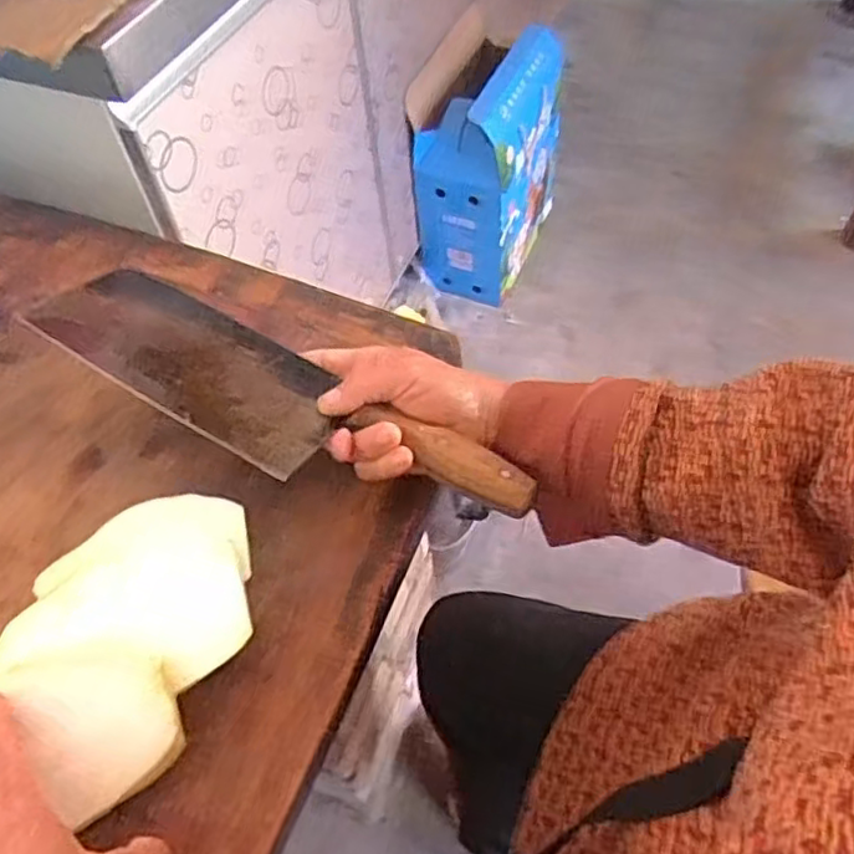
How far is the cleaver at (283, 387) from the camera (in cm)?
45.7
